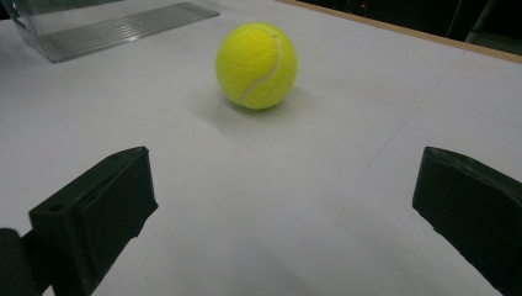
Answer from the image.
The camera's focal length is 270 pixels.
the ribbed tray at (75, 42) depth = 32.3cm
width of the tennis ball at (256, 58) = 6.2cm
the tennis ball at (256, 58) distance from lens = 18.9cm
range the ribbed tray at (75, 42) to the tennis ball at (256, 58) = 26.8cm
